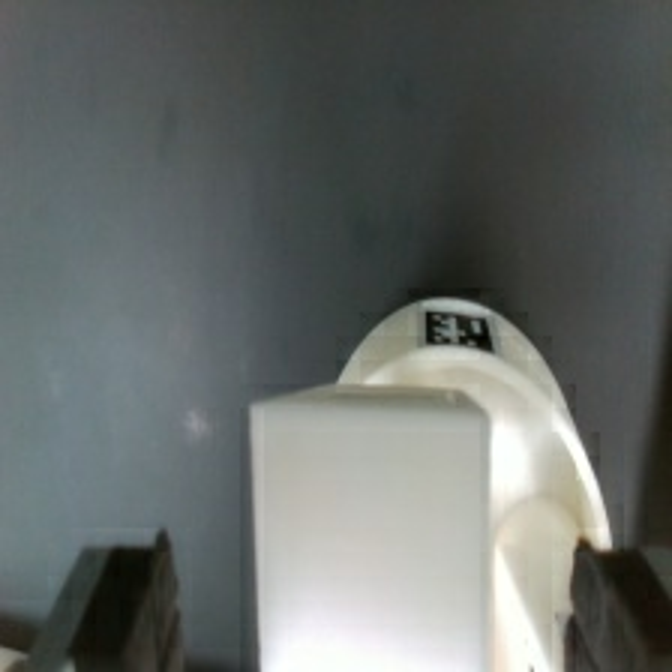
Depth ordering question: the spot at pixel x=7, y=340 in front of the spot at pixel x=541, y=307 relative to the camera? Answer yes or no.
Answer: no
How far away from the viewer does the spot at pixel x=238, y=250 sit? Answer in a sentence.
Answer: I'd say 17.5 centimetres.
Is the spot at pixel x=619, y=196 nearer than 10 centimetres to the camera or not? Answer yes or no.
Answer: no
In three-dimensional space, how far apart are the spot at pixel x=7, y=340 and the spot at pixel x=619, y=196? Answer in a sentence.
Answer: My estimate is 23.4 centimetres.
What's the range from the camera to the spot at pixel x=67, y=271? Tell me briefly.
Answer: 18.7 centimetres, roughly.
